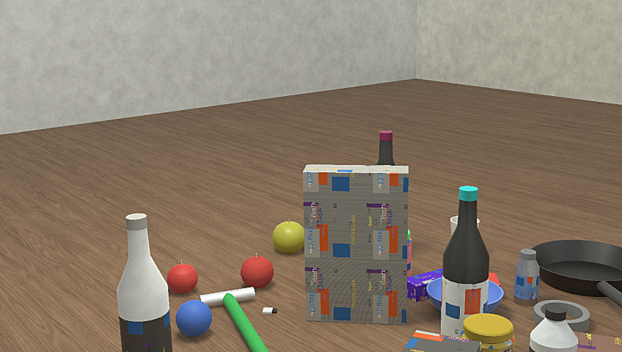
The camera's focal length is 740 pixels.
i need the depth for the hammer at (238,313)
A) 140 centimeters B) 82 centimeters
A
Check: the bottle at (527,279) nearer than 100 centimeters to camera?
A) Yes B) No
B
Kindly provide the distance between the bottle at (527,279) and the spot at pixel (607,348).
A) 24 centimeters B) 48 centimeters
A
Which has more distance from the camera: the spot at pixel (161,286) or the spot at pixel (273,274)?
A) the spot at pixel (161,286) B) the spot at pixel (273,274)
B
Would you say the spot at pixel (593,335) lies more than 300 centimeters from where the camera is?
A) No B) Yes
A
